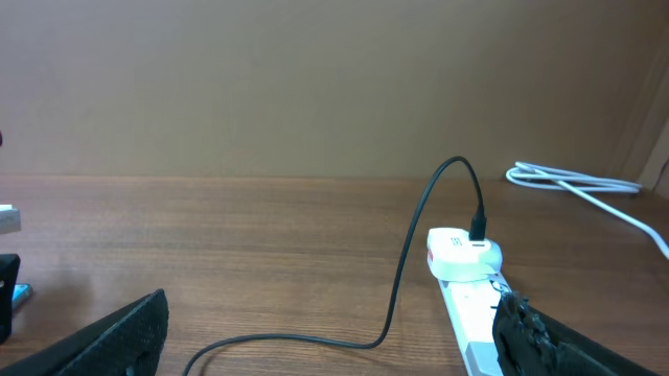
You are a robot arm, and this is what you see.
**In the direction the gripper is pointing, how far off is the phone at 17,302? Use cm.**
approx. 19.1 cm

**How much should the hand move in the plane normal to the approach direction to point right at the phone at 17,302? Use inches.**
12.8 in left and 7.1 in down

